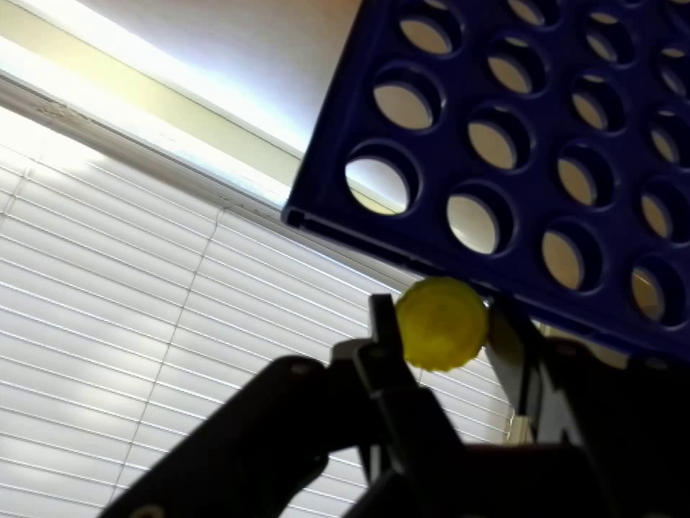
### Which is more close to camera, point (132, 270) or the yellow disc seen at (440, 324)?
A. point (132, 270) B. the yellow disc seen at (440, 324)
B. the yellow disc seen at (440, 324)

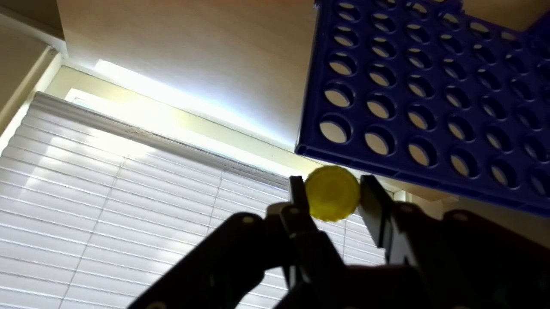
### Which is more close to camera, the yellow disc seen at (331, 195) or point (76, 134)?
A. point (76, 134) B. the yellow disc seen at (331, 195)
B. the yellow disc seen at (331, 195)

